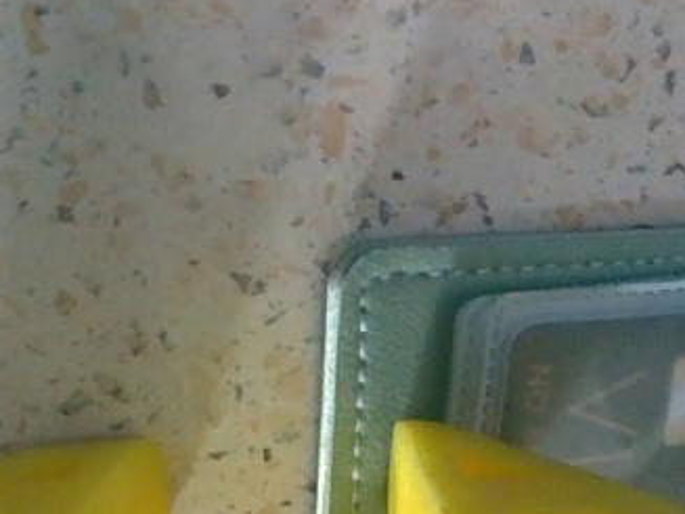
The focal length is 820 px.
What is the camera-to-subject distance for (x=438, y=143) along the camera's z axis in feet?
0.30

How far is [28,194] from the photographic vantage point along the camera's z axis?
7.7 cm

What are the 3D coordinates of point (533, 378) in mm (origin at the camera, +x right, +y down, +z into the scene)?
(21, 13, 96)

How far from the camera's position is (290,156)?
8.6cm

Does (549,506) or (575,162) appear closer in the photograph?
(549,506)

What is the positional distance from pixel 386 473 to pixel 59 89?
0.186 ft

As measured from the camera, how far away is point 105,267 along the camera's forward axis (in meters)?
0.08

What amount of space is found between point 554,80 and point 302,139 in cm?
3.1

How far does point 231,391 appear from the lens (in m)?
0.09

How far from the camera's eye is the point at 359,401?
0.10m

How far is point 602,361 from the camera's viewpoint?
0.10 m

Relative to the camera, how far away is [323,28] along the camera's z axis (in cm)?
8.3

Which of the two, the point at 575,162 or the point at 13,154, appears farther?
the point at 575,162

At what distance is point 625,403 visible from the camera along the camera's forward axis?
102 millimetres

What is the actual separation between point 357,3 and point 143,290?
0.04 metres

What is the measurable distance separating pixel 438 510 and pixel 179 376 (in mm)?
31

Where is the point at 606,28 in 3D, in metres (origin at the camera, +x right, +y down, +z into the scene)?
(0.031, -0.027, 0.096)

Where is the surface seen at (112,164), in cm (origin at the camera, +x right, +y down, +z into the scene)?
(-2.3, -0.9, 7.9)

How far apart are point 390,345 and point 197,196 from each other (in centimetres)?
2.8

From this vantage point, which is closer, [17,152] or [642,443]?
[17,152]

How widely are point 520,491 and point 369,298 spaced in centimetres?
2.5
